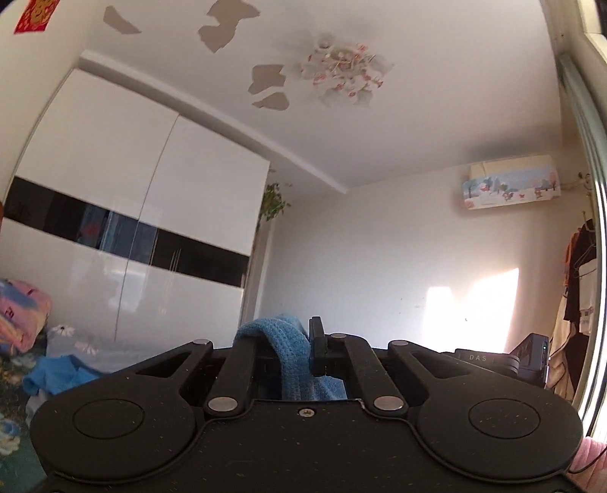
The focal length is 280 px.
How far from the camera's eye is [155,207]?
187.6cm

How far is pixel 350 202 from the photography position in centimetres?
329.1

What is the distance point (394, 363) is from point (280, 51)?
79.26 inches

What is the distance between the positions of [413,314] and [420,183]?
4.319ft

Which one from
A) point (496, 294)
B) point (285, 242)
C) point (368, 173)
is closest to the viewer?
point (496, 294)

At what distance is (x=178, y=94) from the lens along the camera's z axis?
192.2 cm

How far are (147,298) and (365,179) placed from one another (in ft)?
8.164

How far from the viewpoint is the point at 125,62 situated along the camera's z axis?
5.016 ft

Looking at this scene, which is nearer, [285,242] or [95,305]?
[95,305]

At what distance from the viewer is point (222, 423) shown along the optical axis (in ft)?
0.172

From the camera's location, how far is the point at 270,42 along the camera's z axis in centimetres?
146.1

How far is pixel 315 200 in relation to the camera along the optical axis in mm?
3742

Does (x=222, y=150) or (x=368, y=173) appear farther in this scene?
(x=368, y=173)

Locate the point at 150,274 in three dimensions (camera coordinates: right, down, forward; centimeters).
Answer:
(-115.3, 15.1, 183.0)

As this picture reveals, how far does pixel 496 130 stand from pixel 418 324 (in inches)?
70.96

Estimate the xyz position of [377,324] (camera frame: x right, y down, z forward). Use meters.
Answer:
(0.663, 0.691, 2.643)

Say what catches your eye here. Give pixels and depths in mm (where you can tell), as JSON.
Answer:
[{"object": "blue knit garment", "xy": [288, 341]}, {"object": "white wardrobe", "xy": [132, 228], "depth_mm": 1744}]

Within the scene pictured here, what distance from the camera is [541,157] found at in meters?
1.635
